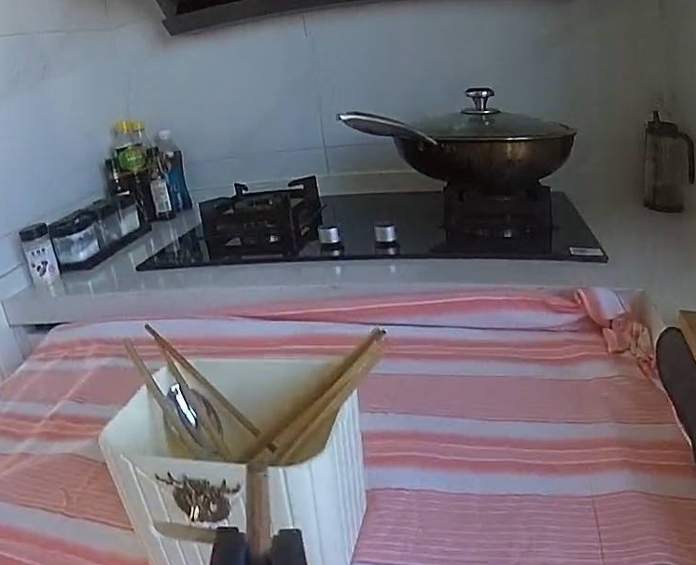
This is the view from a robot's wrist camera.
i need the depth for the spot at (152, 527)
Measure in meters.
0.360 m from the camera.
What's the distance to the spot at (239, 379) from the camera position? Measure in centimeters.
That's 44.3 cm.
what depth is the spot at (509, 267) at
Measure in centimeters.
77.2 cm or so.
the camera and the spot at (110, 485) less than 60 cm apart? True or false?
true
